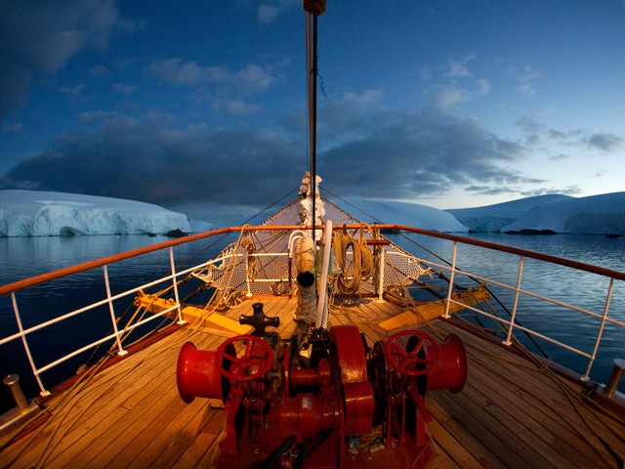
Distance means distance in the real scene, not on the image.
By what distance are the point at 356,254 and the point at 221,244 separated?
3489 cm

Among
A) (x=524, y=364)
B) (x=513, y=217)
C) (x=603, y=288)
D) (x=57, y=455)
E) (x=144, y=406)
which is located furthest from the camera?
(x=513, y=217)

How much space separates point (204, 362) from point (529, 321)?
1155 centimetres

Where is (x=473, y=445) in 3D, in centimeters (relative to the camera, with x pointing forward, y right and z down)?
(171, 101, 133)

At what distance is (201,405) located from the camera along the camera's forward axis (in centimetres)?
208

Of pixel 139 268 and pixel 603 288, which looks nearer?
pixel 603 288

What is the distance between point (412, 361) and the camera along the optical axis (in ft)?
4.88

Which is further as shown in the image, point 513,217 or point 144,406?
point 513,217

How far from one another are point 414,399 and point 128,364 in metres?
2.55

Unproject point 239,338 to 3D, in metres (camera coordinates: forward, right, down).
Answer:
(1.62, -0.43, 0.62)

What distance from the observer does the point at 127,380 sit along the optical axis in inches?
92.0

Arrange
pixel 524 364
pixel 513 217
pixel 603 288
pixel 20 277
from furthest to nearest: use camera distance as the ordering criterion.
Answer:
1. pixel 513 217
2. pixel 20 277
3. pixel 603 288
4. pixel 524 364

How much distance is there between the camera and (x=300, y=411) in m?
1.50

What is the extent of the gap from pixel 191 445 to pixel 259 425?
521mm

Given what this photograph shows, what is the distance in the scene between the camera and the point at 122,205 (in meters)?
72.1

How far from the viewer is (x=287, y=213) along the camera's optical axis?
16047 mm

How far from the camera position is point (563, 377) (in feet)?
7.65

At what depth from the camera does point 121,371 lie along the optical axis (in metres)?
2.45

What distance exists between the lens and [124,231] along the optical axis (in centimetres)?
5594

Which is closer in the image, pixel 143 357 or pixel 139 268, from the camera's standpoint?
pixel 143 357

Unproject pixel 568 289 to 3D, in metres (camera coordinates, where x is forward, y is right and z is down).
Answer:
(13.38, 12.66, 2.72)

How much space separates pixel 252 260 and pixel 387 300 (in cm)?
237

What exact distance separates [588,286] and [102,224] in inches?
2657
